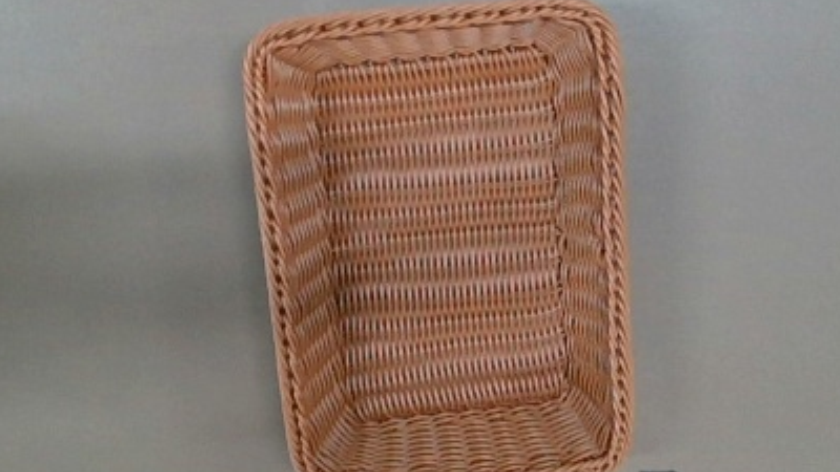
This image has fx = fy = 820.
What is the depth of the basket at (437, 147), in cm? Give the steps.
Physical size ≈ 24.0 cm
Edges: (268, 264), (624, 234)
Size in pixels = √((624 − 268)² + (264 − 234)²) = 357 px
Distance from the camera = focal length × physical size ÷ size in pixels = 820 × 24.0 ÷ 357 = 55.1 cm
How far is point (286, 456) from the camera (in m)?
0.64
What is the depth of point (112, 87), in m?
0.59
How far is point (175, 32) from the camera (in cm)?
58.1
